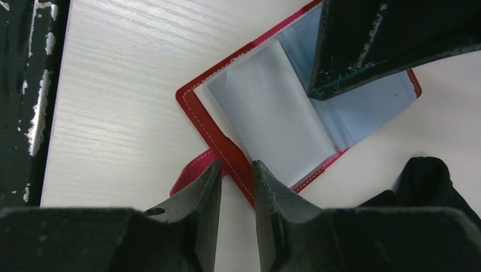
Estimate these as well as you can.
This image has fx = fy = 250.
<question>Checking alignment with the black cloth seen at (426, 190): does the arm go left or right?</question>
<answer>Right, that's it.</answer>
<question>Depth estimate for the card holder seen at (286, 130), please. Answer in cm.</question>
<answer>Somewhere near 16.1 centimetres.</answer>
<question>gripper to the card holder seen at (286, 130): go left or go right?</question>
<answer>Hmm, right.</answer>
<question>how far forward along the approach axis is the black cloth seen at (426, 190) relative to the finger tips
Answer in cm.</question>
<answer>The black cloth seen at (426, 190) is 0.7 centimetres ahead.</answer>
